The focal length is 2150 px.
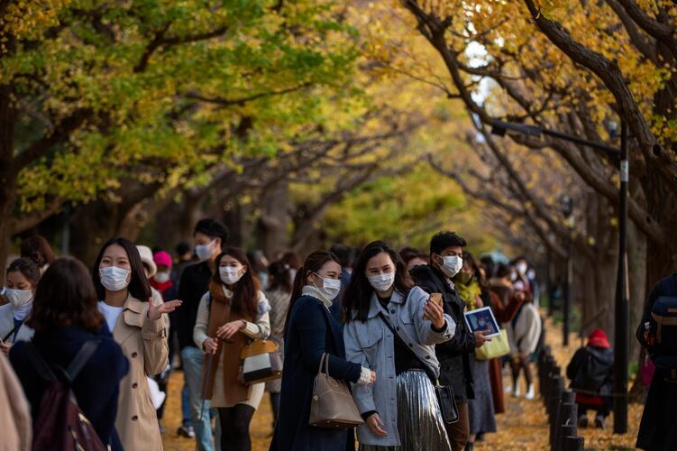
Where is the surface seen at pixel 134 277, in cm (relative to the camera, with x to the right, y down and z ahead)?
(-124, 32, 1314)

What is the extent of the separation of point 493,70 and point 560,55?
1311mm

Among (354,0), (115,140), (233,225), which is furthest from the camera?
(233,225)

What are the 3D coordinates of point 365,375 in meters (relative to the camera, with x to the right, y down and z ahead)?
(0.17, 0.93, 13.28)

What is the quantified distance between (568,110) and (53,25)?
25.7 ft

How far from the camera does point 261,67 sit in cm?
3094

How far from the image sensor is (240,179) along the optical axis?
5431cm

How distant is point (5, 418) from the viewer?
331 inches

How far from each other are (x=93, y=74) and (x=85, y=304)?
65.9 ft

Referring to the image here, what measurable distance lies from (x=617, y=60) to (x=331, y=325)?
1266 centimetres

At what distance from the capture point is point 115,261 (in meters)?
13.0

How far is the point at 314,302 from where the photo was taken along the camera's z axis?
13.8 m

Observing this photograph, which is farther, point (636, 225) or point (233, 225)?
point (233, 225)

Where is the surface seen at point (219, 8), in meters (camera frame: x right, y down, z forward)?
(-1.72, -3.13, 31.14)

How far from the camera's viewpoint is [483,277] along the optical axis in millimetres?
22515

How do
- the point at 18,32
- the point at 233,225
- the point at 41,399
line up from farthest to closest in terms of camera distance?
the point at 233,225 > the point at 18,32 > the point at 41,399

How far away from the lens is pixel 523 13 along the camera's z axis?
25408 millimetres

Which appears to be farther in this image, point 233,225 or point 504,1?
point 233,225

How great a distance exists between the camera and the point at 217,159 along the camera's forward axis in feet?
130

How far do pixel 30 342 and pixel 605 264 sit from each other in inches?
1419

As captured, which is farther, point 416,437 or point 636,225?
point 636,225

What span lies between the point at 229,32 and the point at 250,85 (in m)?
2.74

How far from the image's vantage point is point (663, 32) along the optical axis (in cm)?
1975
